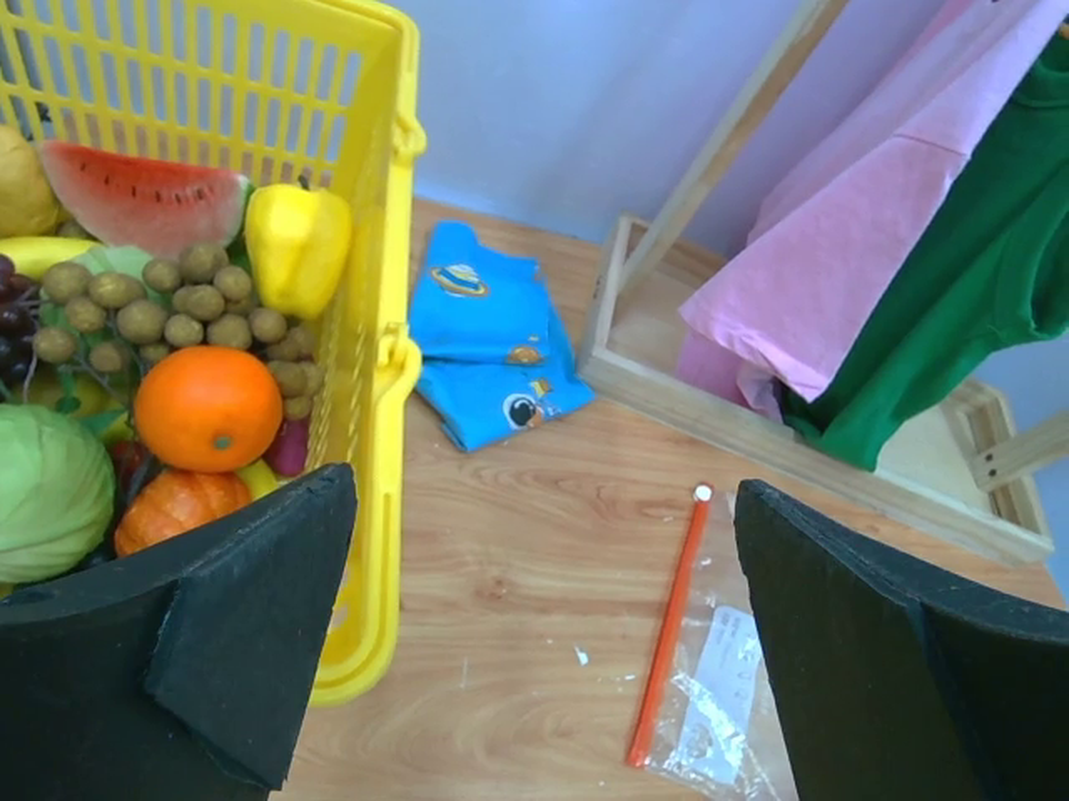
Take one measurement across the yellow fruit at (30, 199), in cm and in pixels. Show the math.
Physical span ≈ 6.2 cm
Edges: (30, 146), (30, 234)
Span in the image = 234 - 146 = 88 px
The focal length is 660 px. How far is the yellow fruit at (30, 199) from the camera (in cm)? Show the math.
Distance = focal length · physical span / span in the image = 660 · 6.2 / 88 = 46.5 cm
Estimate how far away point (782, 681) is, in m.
0.118
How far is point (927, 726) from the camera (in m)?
0.073
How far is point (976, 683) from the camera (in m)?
0.065
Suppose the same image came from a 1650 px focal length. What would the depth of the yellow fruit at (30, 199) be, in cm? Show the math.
Distance = focal length · physical span / span in the image = 1650 · 6.2 / 88 = 116.2 cm
